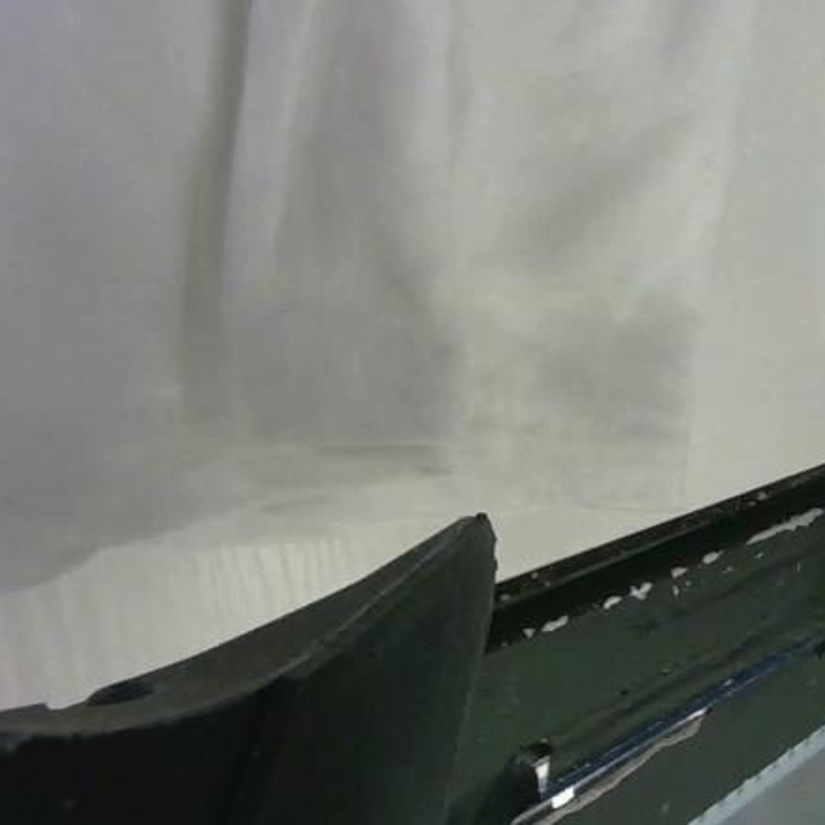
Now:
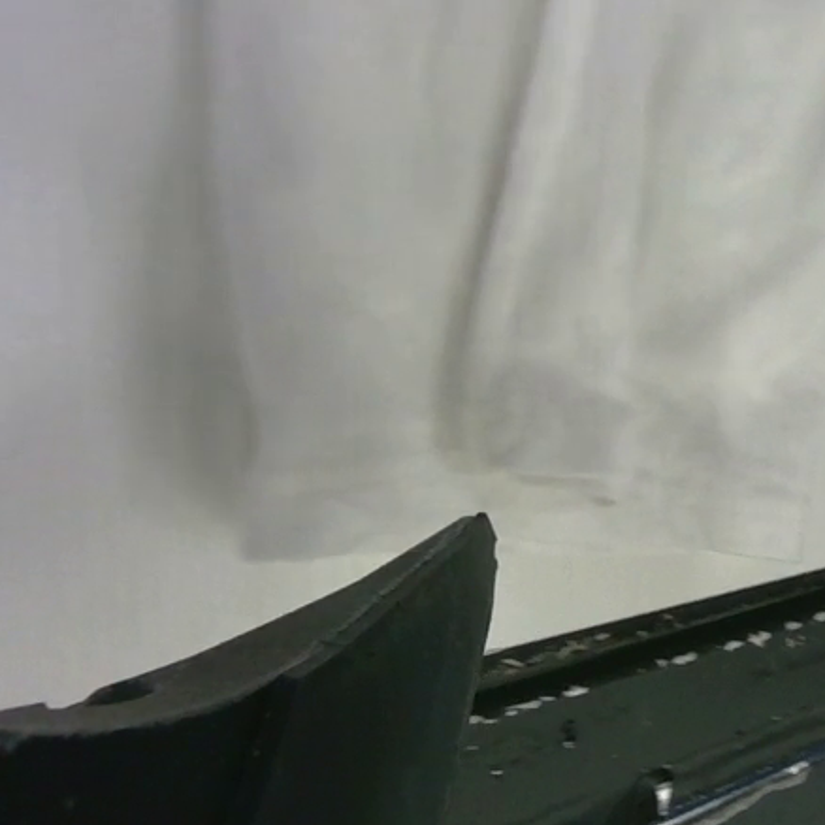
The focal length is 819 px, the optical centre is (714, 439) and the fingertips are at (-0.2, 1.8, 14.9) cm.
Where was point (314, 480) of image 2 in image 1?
[11, 475]
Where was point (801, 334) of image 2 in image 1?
[671, 242]
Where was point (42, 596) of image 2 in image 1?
out of view
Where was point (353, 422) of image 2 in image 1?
[65, 387]
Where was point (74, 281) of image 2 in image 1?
out of view
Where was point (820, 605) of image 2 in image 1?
[708, 546]
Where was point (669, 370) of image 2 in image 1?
[506, 294]
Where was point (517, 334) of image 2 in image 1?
[289, 260]
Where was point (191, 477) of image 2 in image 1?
out of view
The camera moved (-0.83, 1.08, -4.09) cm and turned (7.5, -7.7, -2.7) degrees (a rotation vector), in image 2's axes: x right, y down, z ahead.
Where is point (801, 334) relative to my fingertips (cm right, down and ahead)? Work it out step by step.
Match in image 1: (671, 242)
Lens distortion: small
Corrected for the turn = (671, 242) rotated by (-7.5, 7.7, 2.7) degrees = (788, 353)
Disparity in y = 353 - 334 = 19 px
Pixels from centre = 353 - 439 = -86 px
Depth = (focal length × move down - pixels from centre × move ahead) / disparity = (819 × 1.08 - (-86) × (-4.09)) / 19 = (884.52 - 351.74) / 19 = 532.78 / 19 = 28.0 cm
Right of the camera = (x - centre x) × depth / focal length = (801 - 714) × 28.0 / 819 = 3.0 cm
Down from the camera = (y - centre y) × depth / focal length = (334 - 439) × 28.0 / 819 = -3.6 cm
From the fingertips = (right, down, depth) - fingertips = (3.0, -3.6, 28.0) - (-0.2, 1.8, 14.9) = (3.2, -5.4, 13.1) cm
Would closing now pinch that exact spot? no
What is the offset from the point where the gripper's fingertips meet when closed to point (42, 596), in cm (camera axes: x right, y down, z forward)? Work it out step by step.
Match in image 1: out of view, so can't triangulate
Depth ≈ 16.8 cm
Right of the camera ≈ -14.0 cm
Down from the camera ≈ 3.3 cm
From the fingertips = (right, down, depth) - fingertips = (-14.0, 3.3, 16.8) - (-0.2, 1.8, 14.9) = (-13.8, 1.5, 1.9) cm
Would closing now pinch that exact spot? no
